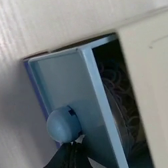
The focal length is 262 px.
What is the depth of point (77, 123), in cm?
14.2
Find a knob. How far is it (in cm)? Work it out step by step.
Position in the image: (63, 123)
Edge pixels: (55, 110), (71, 142)
Size in the image = √((71 - 55)² + (142 - 110)²) = 36 px
Actual size ≈ 2.0 cm
Depth = focal length · actual size / size in the image = 262 · 2.0 / 36 = 14.6 cm
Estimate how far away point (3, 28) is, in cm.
22.6
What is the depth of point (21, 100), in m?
0.242
